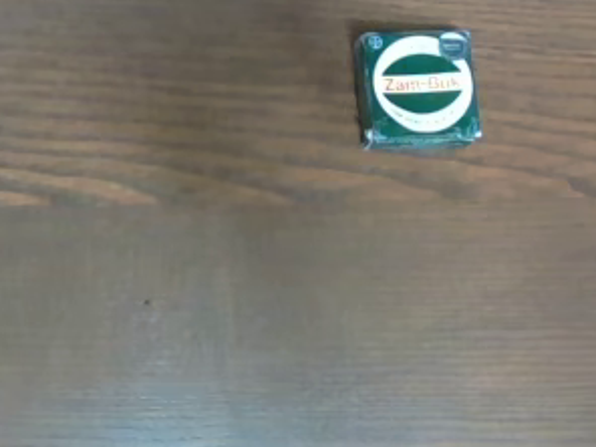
Checking the spot at pixel (516, 55) against the spot at pixel (127, 407), the farther from the camera turns out to be the spot at pixel (516, 55).
The estimated depth of the spot at pixel (178, 443) from the camera is 34 centimeters.
From the look of it, the spot at pixel (127, 202) is 36 centimeters from the camera.
The z-distance from the camera to the spot at pixel (256, 264) is 36 centimeters.
The range from the camera to the spot at pixel (107, 240) is 36 centimeters.
The spot at pixel (178, 443) and the spot at pixel (516, 55) sit about 30 centimeters from each other.
Measured from the camera, the spot at pixel (353, 323) is 36 centimeters away.
Between the spot at pixel (107, 240) and the spot at pixel (353, 323), the distance is 14 centimeters.
